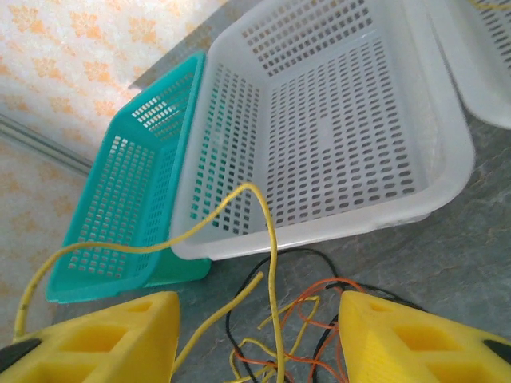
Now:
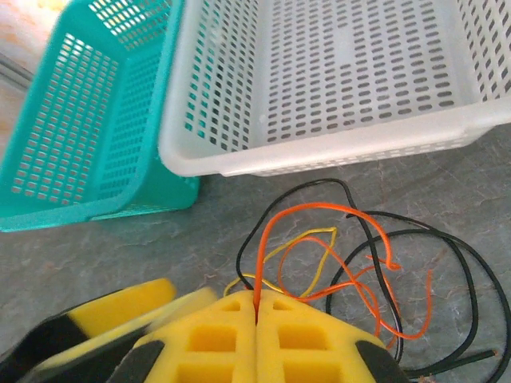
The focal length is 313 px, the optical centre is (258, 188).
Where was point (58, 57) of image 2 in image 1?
[108, 155]
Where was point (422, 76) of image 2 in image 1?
[387, 159]
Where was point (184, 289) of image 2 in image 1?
[196, 352]
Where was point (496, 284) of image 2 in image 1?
hidden
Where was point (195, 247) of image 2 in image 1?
[209, 314]
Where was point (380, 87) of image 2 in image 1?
[354, 169]
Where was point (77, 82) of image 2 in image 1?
[122, 173]
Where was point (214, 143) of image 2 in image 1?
[216, 226]
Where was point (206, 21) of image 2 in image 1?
[210, 127]
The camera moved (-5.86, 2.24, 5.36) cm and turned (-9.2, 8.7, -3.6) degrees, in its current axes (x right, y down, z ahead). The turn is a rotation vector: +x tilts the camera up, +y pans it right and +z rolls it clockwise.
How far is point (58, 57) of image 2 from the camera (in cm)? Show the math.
Match in image 1: (108, 155)
Lens distortion: small
Without the rotation = (108, 155) rotated by (9.2, -8.7, 3.6) degrees = (42, 85)
Disparity in y = 85 - 57 = 28 px
Pixels from centre = 85 - 188 = -103 px
Depth = (focal length * move down - pixels from centre * move ahead) / disparity = (313 * 2.24 - (-103) * 5.36) / 28 = (701.12 - (-552.08)) / 28 = 1253.2 / 28 = 44.8 cm
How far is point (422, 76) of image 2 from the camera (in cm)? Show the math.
Match in image 1: (387, 159)
Lens distortion: small
Without the rotation = (387, 159) rotated by (9.2, -8.7, 3.6) degrees = (340, 116)
Disparity in x = 340 - 422 = -82 px
Pixels from centre = 340 - 258 = 82 px
Depth = (focal length * move right - pixels from centre * move ahead) / disparity = (313 * (-5.86) - 82 * 5.36) / (-82) = (-1834.18 - 439.52) / (-82) = -2273.7 / (-82) = 27.7 cm
